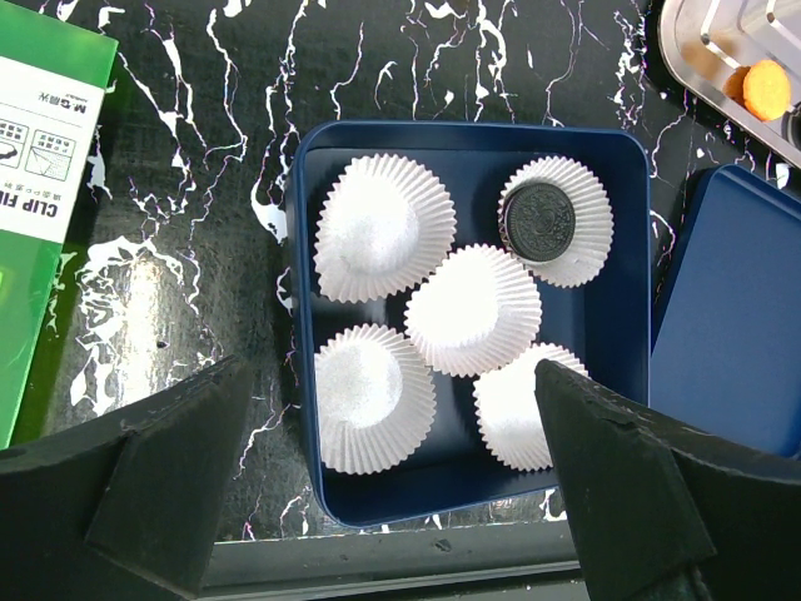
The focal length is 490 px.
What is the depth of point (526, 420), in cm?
29.0
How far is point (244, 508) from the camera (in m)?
0.263
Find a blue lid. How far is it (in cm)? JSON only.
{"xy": [727, 332], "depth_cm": 35.5}
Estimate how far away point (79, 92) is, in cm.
20.9
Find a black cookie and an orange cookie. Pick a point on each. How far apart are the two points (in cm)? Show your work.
Black cookie: at (538, 212), depth ≈ 28.5 cm
Orange cookie: at (766, 87), depth ≈ 33.6 cm
Gap across the image ≈ 19.9 cm
Depth gap = 33.6 - 28.5 = 5.1 cm
Straight-line distance = sqrt(gap across the image^2 + depth gap^2) = sqrt(19.9^2 + 5.1^2) = 20.5 cm
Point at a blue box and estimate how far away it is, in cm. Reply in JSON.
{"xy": [598, 319], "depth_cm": 30.0}
